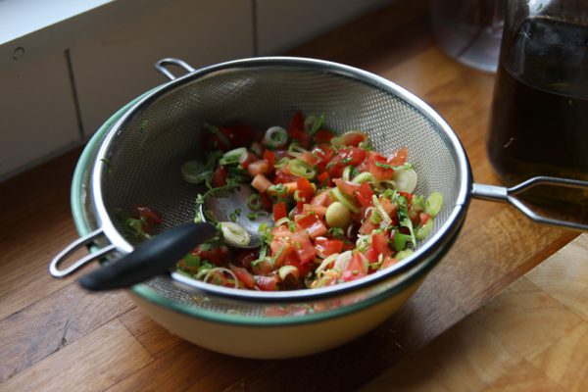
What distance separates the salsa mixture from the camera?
roughly 681 mm
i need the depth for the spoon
roughly 590 mm
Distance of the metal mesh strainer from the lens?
roughly 736 mm
